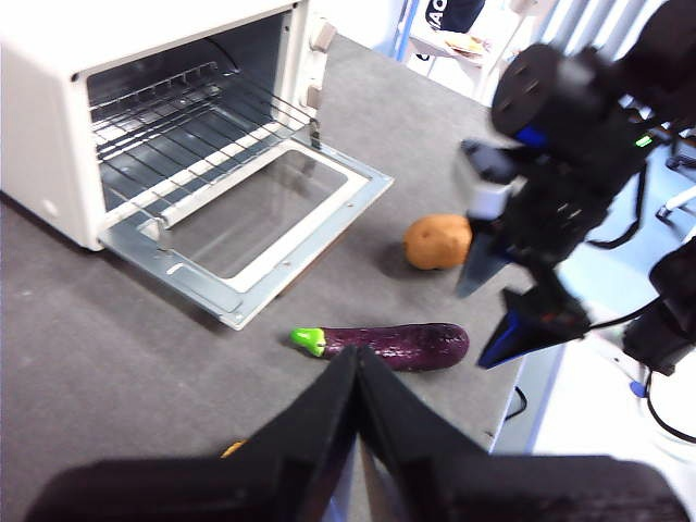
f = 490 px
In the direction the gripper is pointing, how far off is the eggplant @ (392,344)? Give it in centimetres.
Roughly 29.3cm

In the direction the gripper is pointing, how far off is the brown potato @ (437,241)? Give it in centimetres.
Roughly 40.7cm

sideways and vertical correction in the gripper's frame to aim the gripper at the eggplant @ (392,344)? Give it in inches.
Right 1.3in, then down 6.2in

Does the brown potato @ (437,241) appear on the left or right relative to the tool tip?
Right

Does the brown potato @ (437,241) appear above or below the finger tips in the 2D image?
Above

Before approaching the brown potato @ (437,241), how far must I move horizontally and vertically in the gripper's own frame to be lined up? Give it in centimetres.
Right 8.8cm, then down 9.7cm

